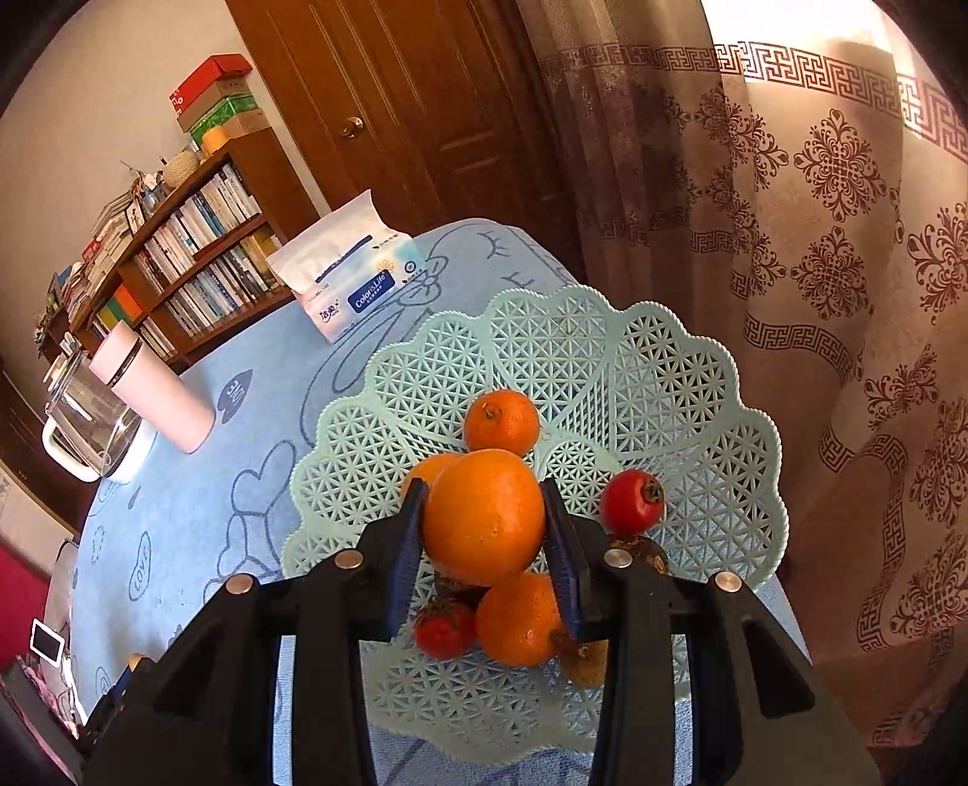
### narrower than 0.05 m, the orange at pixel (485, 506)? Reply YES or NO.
YES

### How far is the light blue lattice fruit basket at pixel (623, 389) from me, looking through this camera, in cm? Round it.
18

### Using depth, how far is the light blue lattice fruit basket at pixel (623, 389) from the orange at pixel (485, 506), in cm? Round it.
12

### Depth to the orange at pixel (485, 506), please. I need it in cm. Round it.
9

